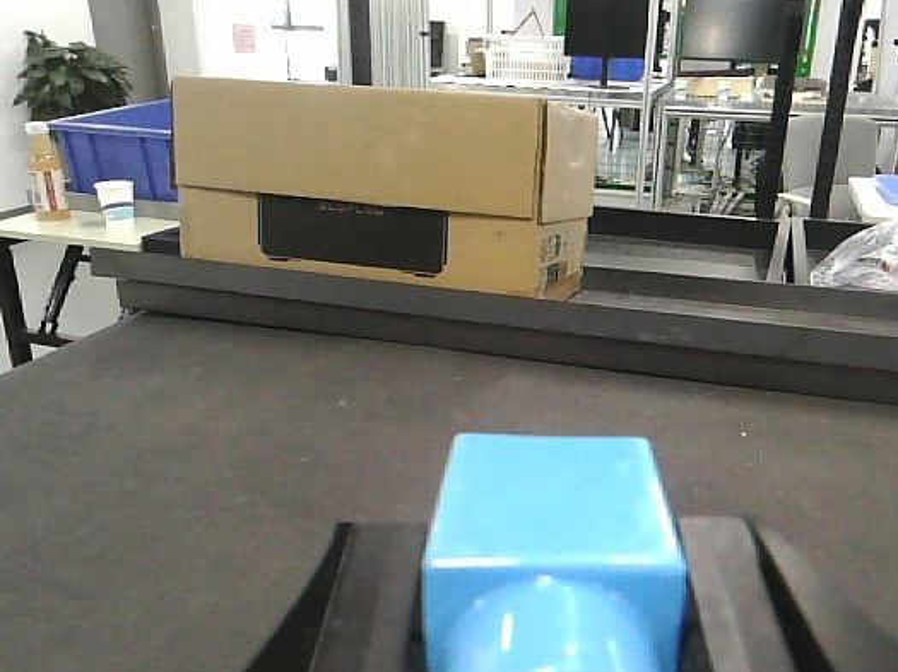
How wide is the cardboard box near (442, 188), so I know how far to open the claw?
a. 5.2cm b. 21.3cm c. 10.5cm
b
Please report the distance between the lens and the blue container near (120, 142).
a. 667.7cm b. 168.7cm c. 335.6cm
b
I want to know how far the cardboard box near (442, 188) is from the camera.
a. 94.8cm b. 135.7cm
a
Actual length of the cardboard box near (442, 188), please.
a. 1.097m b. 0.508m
b
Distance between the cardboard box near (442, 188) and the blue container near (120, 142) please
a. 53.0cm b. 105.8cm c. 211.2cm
b
